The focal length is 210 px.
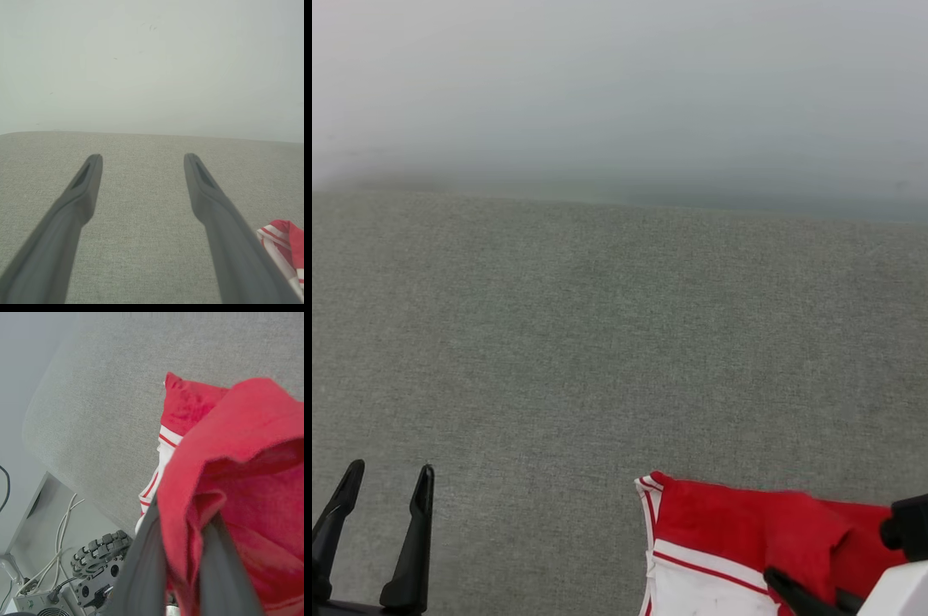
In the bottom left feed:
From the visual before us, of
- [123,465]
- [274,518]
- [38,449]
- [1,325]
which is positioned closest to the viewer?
[274,518]

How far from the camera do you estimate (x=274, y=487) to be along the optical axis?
13.7 centimetres

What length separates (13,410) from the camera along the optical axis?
2.579 feet

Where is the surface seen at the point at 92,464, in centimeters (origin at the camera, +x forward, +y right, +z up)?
(31.4, -8.5, -0.1)

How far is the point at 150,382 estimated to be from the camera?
0.268 meters

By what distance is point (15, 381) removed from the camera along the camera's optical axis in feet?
2.495

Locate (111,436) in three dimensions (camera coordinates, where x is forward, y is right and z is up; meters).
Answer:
(0.296, -0.055, 0.038)

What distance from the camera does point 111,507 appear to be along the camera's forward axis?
27.3cm

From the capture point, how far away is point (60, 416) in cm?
40.6

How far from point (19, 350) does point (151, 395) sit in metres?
0.715

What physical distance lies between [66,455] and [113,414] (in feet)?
0.397

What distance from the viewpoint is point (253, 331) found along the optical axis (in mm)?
195

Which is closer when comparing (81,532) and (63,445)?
(63,445)

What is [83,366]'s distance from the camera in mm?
401

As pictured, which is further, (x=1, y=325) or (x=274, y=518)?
(x=1, y=325)

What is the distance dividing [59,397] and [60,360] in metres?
0.123

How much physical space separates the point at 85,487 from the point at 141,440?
0.118 metres

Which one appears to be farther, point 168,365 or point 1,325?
point 1,325

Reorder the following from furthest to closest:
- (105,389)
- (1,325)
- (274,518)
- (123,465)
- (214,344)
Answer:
(1,325)
(105,389)
(123,465)
(214,344)
(274,518)

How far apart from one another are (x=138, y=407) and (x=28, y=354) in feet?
2.297

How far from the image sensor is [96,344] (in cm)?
39.8

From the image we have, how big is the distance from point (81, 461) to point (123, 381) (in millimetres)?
136

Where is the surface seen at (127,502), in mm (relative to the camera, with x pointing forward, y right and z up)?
(255, -29, -46)
